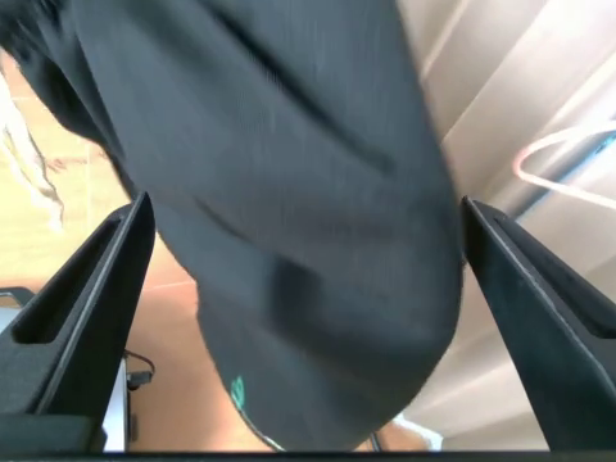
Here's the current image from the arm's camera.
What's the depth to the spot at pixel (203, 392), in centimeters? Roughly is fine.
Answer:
The camera is 104 cm from the spot at pixel (203, 392).
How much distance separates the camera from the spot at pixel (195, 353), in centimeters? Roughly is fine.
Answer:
The camera is 109 cm from the spot at pixel (195, 353).
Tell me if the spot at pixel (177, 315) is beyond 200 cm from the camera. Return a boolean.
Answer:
False
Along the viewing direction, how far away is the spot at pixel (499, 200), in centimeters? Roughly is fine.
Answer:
That's 77 cm.
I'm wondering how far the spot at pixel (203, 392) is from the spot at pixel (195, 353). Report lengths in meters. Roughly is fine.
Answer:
My estimate is 0.10 m.
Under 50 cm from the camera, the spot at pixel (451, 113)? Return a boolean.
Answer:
False
